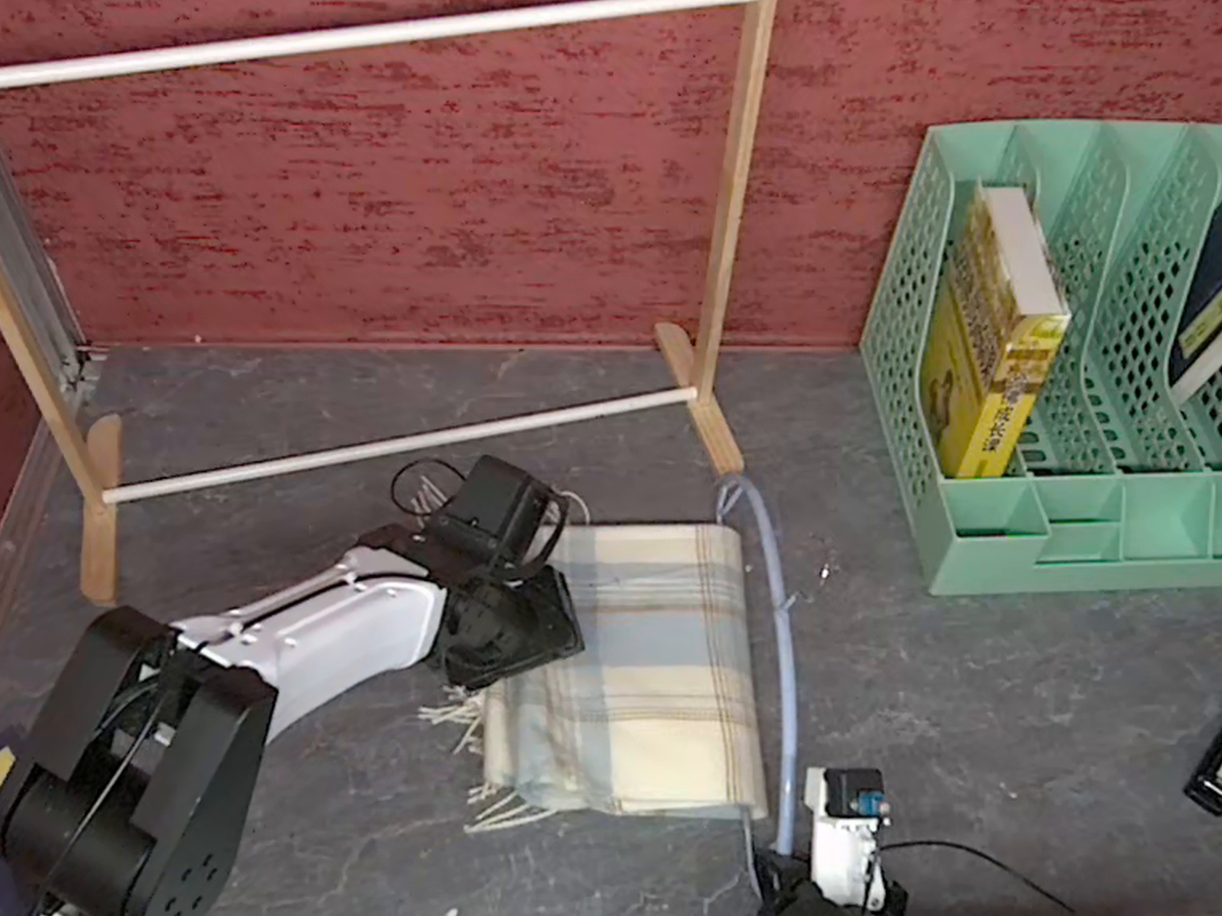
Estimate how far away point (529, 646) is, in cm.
86.0
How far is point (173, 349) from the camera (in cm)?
123.8
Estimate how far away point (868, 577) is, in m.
1.065
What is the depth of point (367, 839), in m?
0.901
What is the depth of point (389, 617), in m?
0.637
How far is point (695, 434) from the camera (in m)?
1.161
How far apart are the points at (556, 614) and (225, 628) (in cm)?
34.7
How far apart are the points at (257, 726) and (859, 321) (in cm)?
89.0
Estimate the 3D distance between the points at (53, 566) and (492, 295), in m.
0.500
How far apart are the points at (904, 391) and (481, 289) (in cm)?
44.1
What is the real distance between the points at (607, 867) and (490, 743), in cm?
13.0
